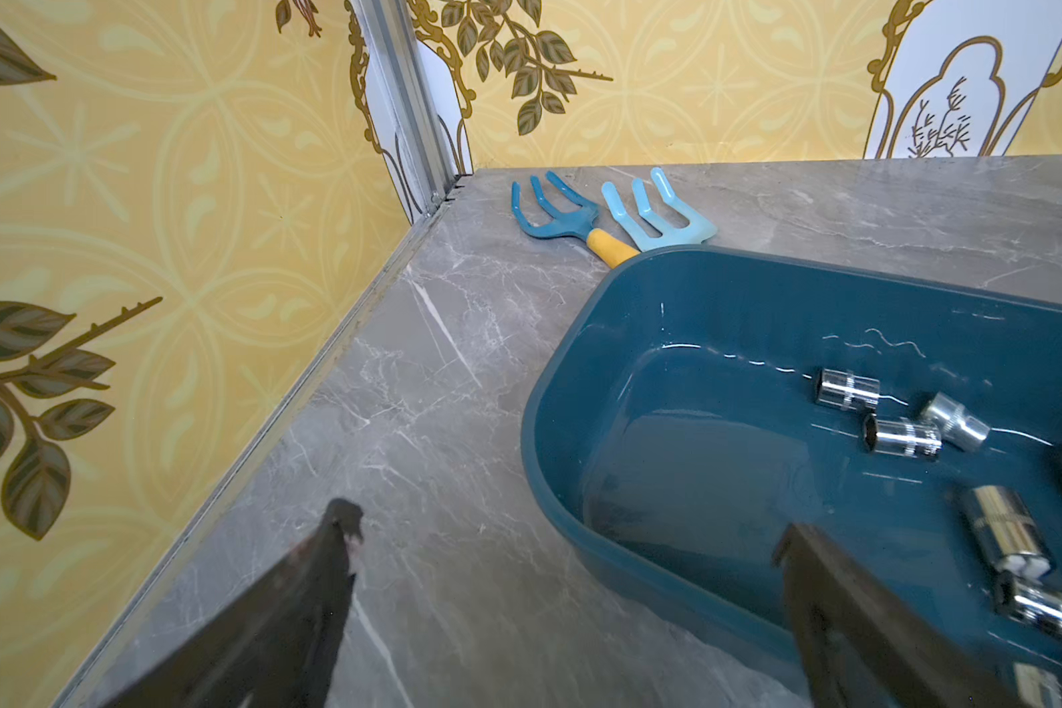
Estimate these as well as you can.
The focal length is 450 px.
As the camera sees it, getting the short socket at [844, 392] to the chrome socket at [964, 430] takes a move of 42 mm right, 13 mm down and 21 mm back.
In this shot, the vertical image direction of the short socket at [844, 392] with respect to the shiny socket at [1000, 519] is up.
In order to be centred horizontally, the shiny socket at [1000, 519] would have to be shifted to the left.
